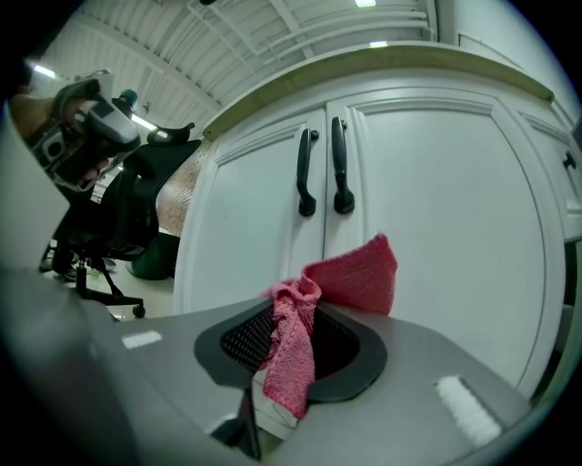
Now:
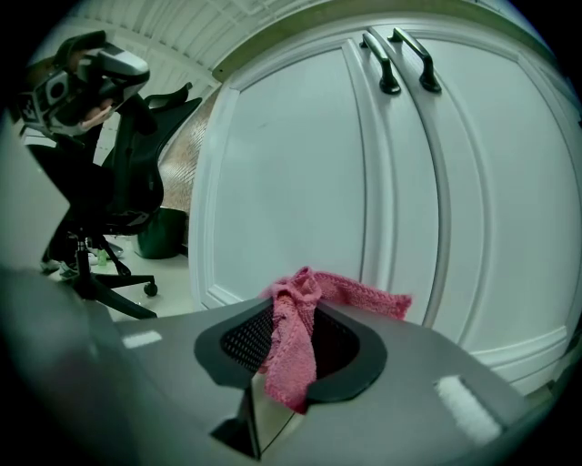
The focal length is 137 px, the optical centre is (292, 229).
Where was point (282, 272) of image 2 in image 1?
hidden
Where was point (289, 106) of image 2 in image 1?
[241, 207]
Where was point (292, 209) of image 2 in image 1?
[233, 296]
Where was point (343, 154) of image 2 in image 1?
[261, 268]
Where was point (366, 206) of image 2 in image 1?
hidden
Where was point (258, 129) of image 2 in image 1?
[222, 220]
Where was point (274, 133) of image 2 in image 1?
[229, 229]
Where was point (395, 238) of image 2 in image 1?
hidden
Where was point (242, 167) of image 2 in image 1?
[209, 249]
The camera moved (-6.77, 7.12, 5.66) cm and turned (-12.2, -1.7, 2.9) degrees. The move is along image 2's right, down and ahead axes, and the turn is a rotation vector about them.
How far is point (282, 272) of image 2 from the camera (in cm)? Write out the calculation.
Same point in image 1: hidden, so can't triangulate
Depth ~ 12.2 cm
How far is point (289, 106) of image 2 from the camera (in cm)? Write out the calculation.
Same point in image 1: (241, 207)
Lens distortion: too large to triangulate
Depth ~ 12.6 cm
